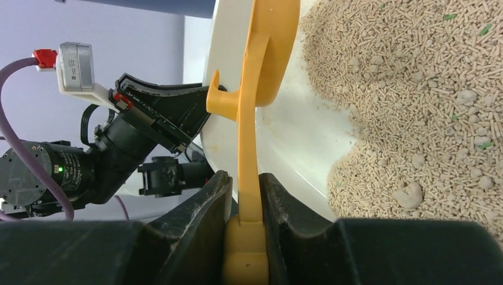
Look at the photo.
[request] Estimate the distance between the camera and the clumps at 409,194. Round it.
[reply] 8 inches
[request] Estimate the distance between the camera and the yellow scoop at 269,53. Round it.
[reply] 6 inches
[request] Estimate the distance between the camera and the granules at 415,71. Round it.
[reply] 8 inches
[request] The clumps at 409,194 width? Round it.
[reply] 1 inch
